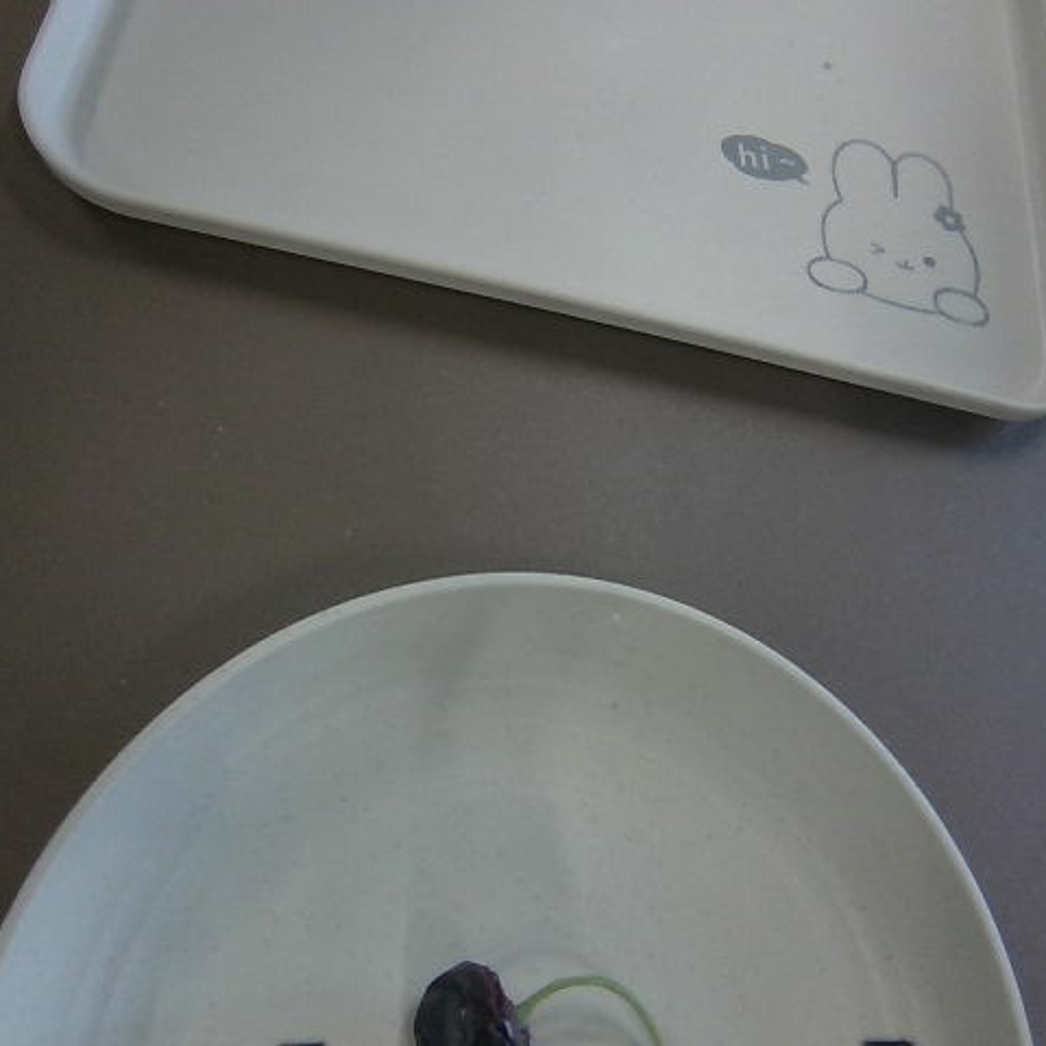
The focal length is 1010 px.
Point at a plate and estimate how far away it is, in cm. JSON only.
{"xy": [534, 774], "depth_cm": 22.4}
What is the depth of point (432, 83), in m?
0.296
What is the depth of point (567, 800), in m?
0.224
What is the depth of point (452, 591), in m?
0.211
